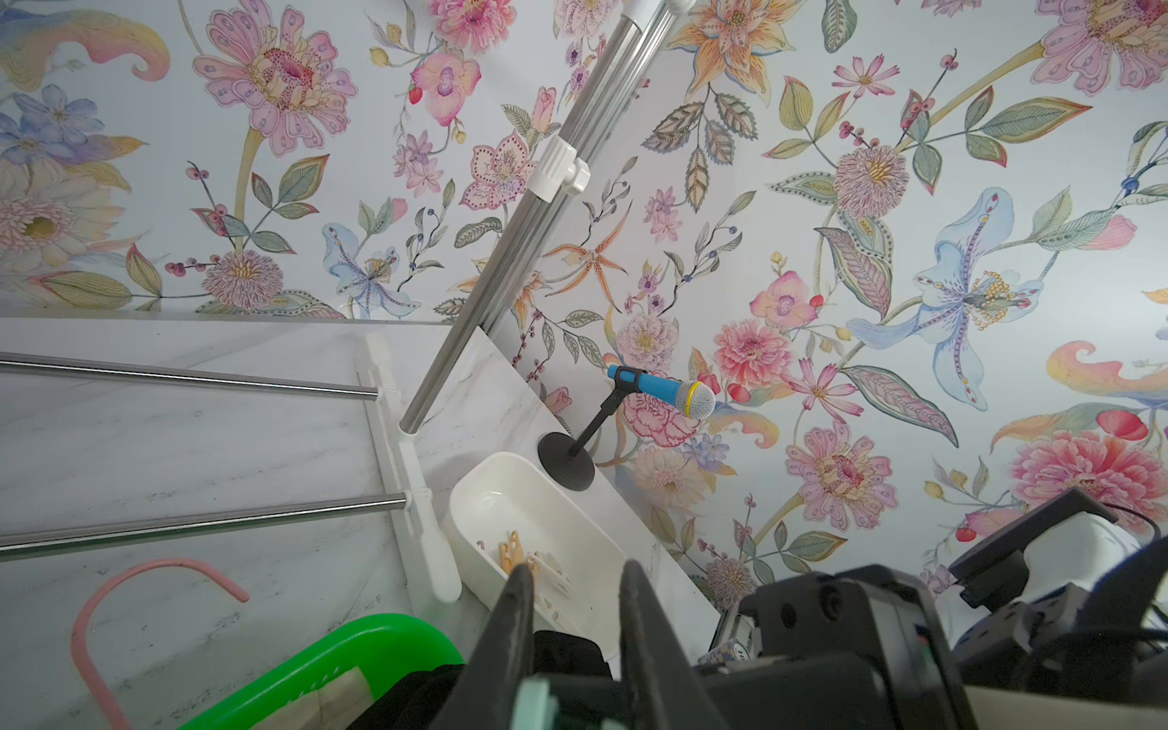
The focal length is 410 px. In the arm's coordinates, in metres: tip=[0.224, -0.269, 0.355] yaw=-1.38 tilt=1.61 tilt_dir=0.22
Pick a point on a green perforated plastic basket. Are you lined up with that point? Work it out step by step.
Green perforated plastic basket: at (391, 645)
Spot straight below the gripper: below the image
Gap right in the image ≈ 0.007 m
Gap up in the image ≈ 0.122 m
Image right, in the arm's axes = (cos(yaw), sin(yaw)) = (cos(-1.38), sin(-1.38)) = (0.190, -0.982)
Image up, in the arm's axes = (-sin(yaw), cos(yaw)) = (0.982, 0.190)
Move = gap right × image right + gap up × image up = 0.007 × (0.190, -0.982) + 0.122 × (0.982, 0.190) = (0.121, 0.016) m
Target = tip + move = (0.224, -0.269) + (0.121, 0.016) = (0.345, -0.253) m
Length of the move = √(0.121² + 0.016²) = 0.122 m
Lined up (within 0.02 m)? 0.122 ≥ 0.02, so no
